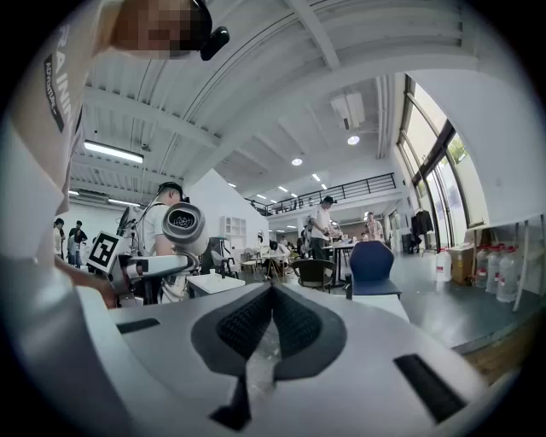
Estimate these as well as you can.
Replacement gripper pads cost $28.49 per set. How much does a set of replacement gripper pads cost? $28.49 per set
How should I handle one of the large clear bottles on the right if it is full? Lift it with both hands and keep it upright, since it may be heavy.
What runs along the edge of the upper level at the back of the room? A black railing.
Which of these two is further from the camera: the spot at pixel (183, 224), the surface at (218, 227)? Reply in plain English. The surface at (218, 227) lies farther out.
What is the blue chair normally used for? It is normally used for sitting on.
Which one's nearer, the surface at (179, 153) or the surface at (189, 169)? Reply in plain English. I'd say the surface at (179, 153).
